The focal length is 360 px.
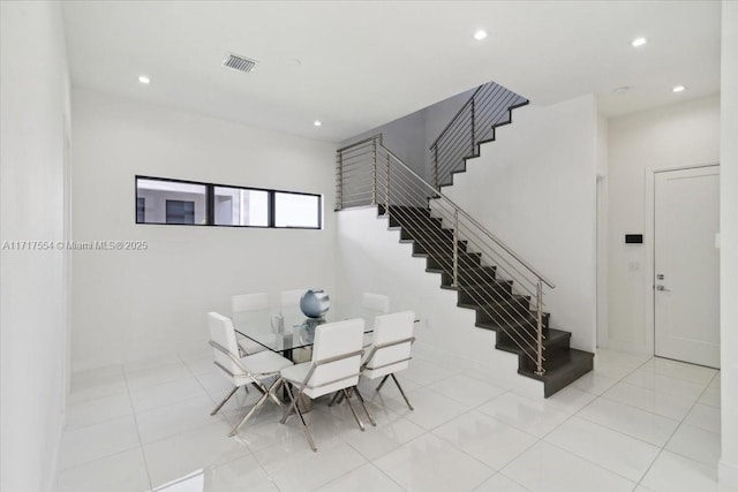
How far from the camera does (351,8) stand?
2.61 metres

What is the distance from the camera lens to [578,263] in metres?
4.19

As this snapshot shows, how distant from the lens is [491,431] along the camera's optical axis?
2750 millimetres

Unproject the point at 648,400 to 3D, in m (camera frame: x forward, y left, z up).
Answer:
(3.29, -2.59, -1.43)

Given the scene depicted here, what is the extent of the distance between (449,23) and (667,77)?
2.60 metres

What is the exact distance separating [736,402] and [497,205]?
3301mm

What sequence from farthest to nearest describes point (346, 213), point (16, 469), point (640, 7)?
1. point (346, 213)
2. point (640, 7)
3. point (16, 469)

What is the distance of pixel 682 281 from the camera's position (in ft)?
14.1

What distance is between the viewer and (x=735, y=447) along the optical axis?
6.93 feet

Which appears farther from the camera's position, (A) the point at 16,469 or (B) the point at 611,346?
(B) the point at 611,346

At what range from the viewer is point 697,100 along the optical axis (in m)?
4.15

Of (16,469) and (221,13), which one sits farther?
(221,13)

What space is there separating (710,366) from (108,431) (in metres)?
6.10

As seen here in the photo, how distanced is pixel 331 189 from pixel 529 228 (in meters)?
3.23

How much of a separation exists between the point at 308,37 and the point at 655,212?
457cm

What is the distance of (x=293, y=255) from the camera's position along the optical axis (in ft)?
18.7

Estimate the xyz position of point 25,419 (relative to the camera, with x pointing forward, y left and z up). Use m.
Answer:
(1.24, 1.19, -0.61)

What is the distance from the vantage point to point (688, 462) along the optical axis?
7.82 feet

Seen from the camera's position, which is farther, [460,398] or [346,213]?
[346,213]

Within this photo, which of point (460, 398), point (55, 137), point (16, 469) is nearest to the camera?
point (16, 469)

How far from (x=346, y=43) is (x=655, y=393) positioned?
172 inches

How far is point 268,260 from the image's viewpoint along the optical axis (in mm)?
5430

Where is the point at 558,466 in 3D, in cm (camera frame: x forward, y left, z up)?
(233, -124, -144)
